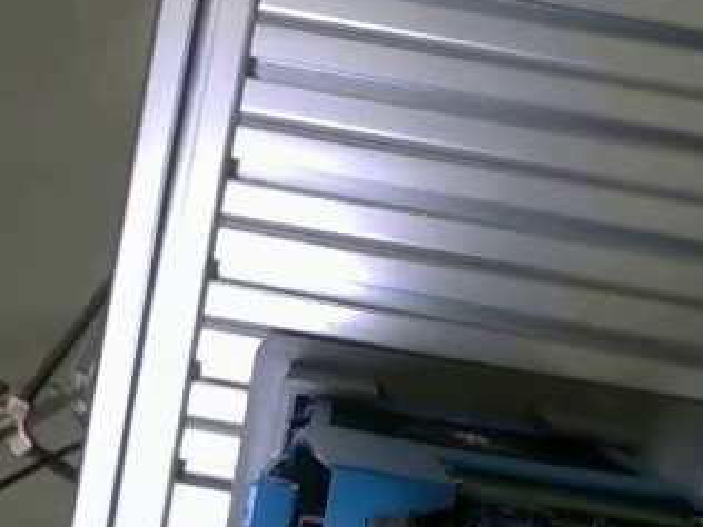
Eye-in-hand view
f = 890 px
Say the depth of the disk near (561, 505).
19.5 centimeters

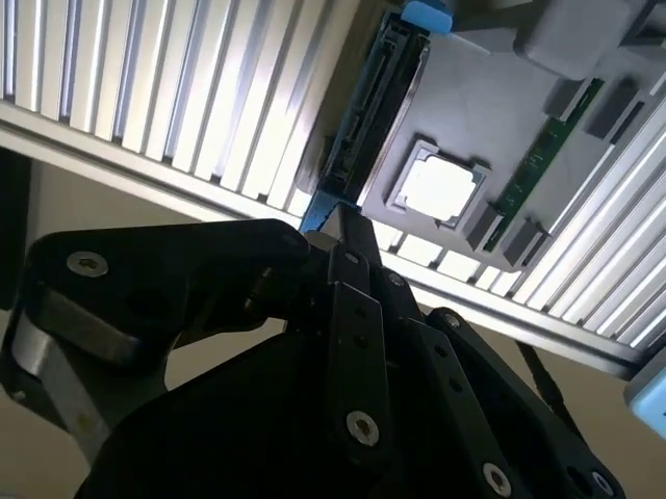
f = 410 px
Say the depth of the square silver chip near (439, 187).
31.7 centimeters

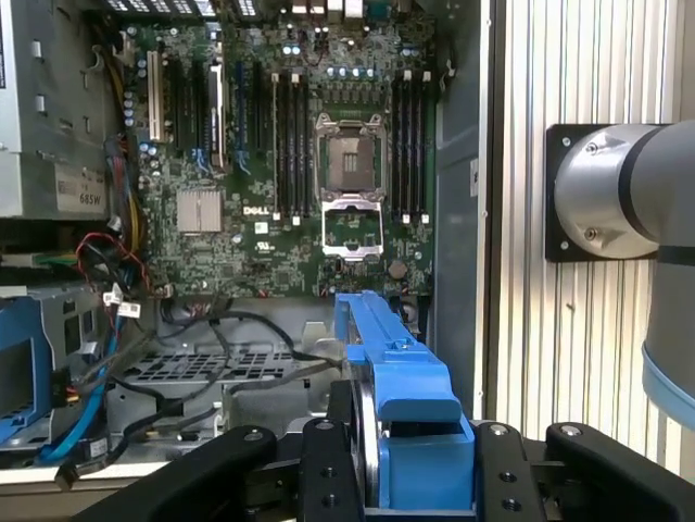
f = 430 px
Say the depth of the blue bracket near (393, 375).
11.6 centimeters

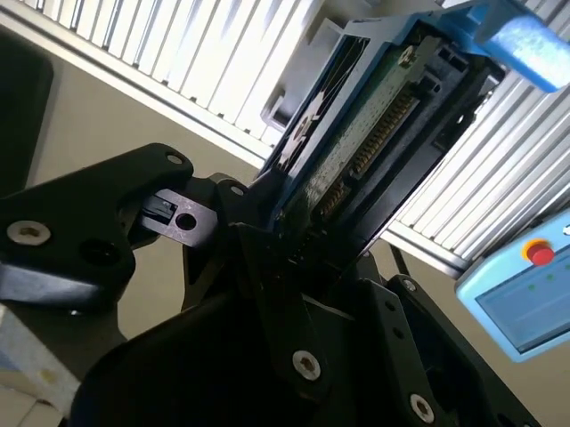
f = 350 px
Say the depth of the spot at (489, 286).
51.3 centimeters

